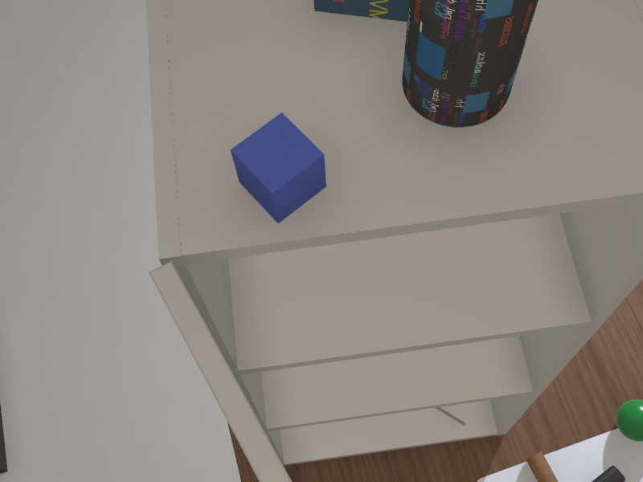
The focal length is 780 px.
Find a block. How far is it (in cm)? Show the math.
Position in the image: (280, 167)
Edge pixels: (254, 132), (307, 201)
Apparent size = √((307 - 254)² + (201 - 132)²) = 87 px
Real size ≈ 5.0 cm
Depth = focal length × real size / apparent size = 780 × 5.0 / 87 = 44.8 cm
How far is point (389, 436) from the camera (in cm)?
110.6
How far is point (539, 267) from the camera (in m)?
0.69
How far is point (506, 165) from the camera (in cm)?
46.0
